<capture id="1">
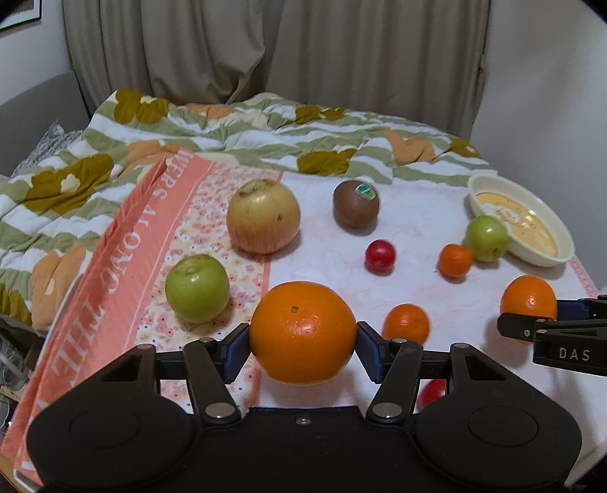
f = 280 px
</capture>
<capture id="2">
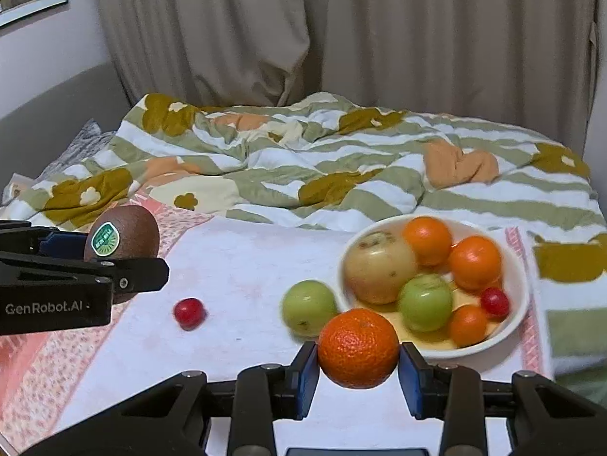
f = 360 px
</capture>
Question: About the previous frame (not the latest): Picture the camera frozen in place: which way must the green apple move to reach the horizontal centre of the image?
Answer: right

